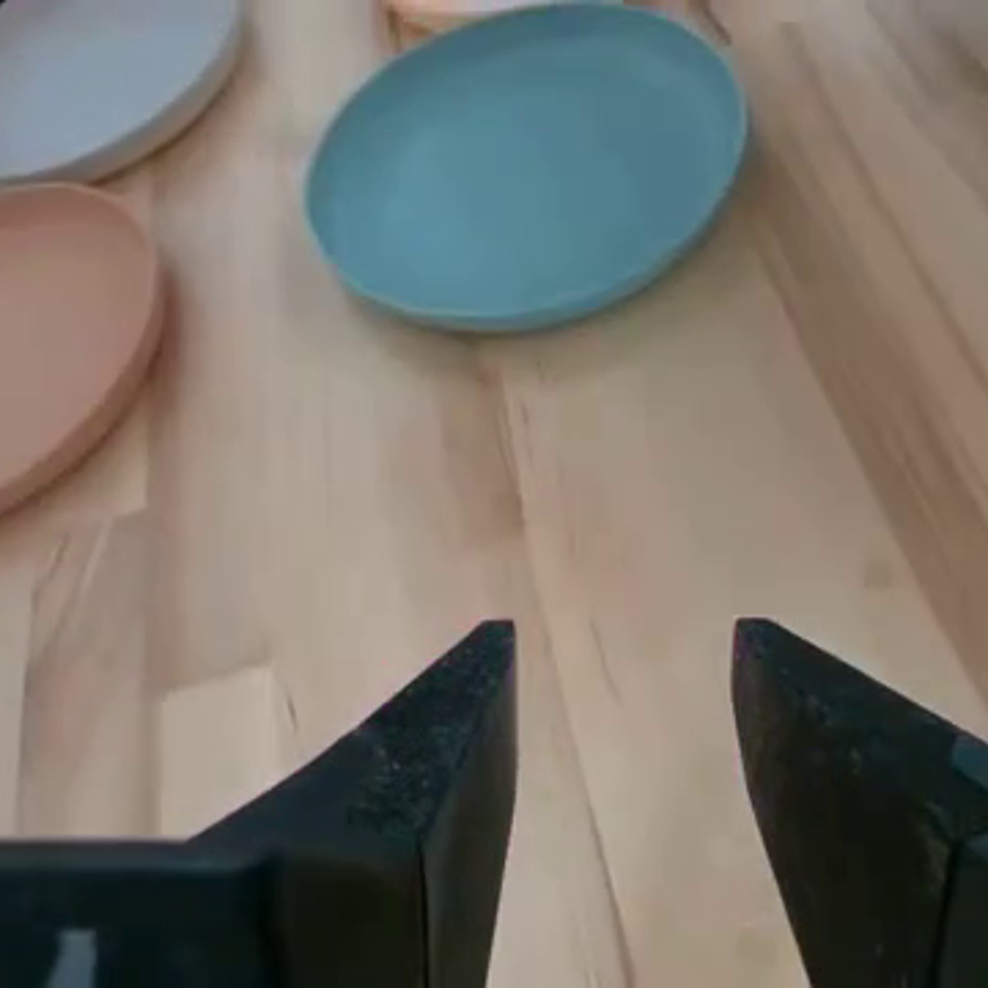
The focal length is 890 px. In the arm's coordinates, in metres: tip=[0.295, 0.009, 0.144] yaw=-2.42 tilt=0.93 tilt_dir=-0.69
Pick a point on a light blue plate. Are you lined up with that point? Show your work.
Light blue plate: at (531, 155)
Where the gripper would land if it went straight down: (706, 861)
Error right in the picture: about -0.050 m
Error up in the picture: about 0.285 m
Picture right, in the arm's axes = (cos(yaw), sin(yaw)) = (cos(-2.42), sin(-2.42)) = (-0.751, -0.661)
Picture up, in the arm's axes = (-sin(yaw), cos(yaw)) = (0.661, -0.751)
Move = error right * picture right + error up * picture up = -0.050 * (-0.751, -0.661) + 0.285 * (0.661, -0.751) = (0.226, -0.181) m
Goal = tip + move = (0.295, 0.009) + (0.226, -0.181) = (0.521, -0.172) m
Length of the move = sqrt(0.226^2 + (-0.181)^2) = 0.290 m
Lined up (within 0.02 m)? 0.290 >= 0.02, so no
